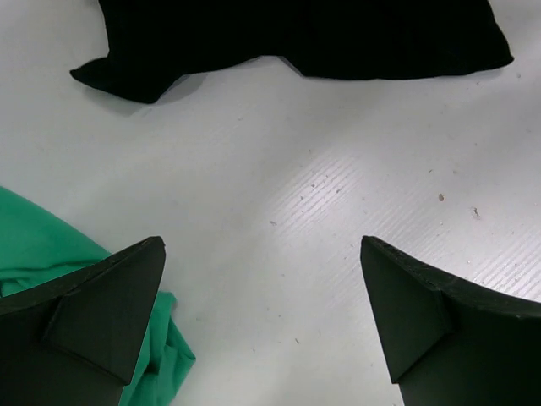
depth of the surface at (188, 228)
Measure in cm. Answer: 26.0 cm
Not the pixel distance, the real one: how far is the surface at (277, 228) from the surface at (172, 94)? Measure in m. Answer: 0.153 m
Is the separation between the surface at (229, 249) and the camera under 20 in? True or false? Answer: true
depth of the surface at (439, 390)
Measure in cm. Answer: 8.1 cm
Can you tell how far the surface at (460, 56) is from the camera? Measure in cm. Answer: 27.2 cm
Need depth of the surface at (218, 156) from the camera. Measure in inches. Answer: 10.8 in
